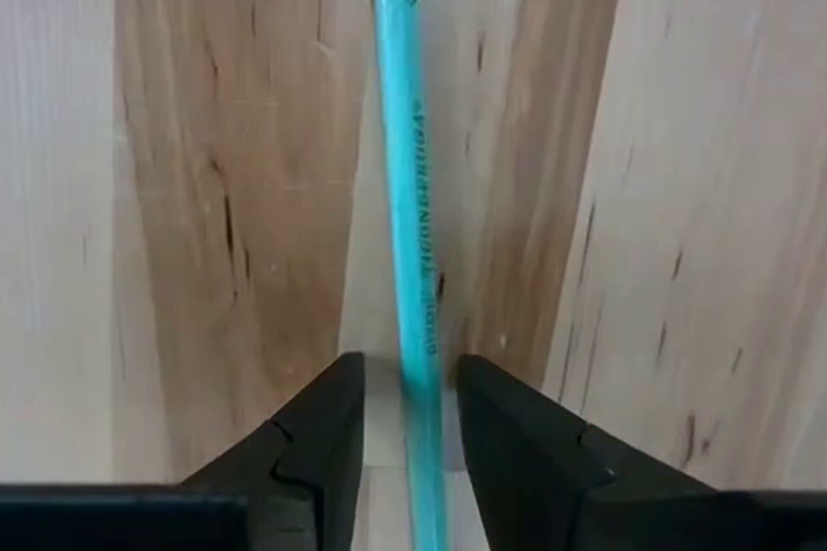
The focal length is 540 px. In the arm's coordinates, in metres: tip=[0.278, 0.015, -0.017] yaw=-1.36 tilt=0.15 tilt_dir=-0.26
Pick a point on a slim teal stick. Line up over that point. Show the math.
Slim teal stick: pixel (405, 202)
Where the gripper would land: (419, 381)
Error right in the image ≈ -0.004 m
Error up in the image ≈ 0.037 m
Image right, in the arm's axes = (cos(yaw), sin(yaw)) = (cos(-1.36), sin(-1.36)) = (0.209, -0.978)
Image up, in the arm's axes = (-sin(yaw), cos(yaw)) = (0.978, 0.209)
Move = error right · image right + error up · image up = -0.004 · (0.209, -0.978) + 0.037 · (0.978, 0.209) = (0.035, 0.012) m
Goal = tip + move = (0.278, 0.015) + (0.035, 0.012) = (0.313, 0.027) m
Distance to move = √(0.035² + 0.012²) = 0.037 m
Lined up to begin with (within 0.02 m)? 0.037 ≥ 0.02, so no
